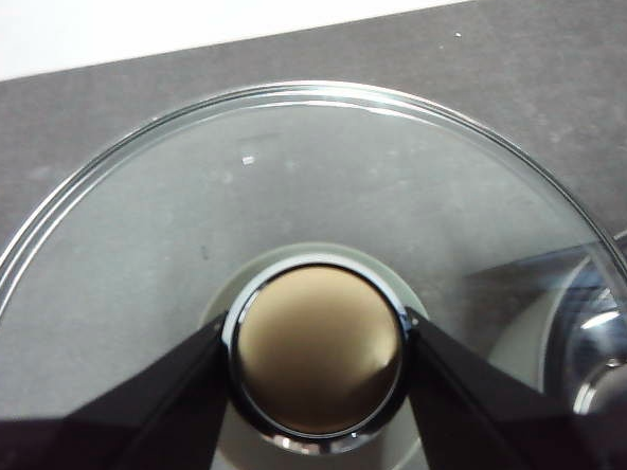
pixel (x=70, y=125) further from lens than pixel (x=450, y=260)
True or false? True.
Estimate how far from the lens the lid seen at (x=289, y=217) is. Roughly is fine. 48 cm.
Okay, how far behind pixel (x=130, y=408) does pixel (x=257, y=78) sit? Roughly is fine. 49 cm.
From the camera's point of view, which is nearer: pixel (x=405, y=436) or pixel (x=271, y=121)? Pixel (x=405, y=436).
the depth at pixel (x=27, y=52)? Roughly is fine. 54 cm.
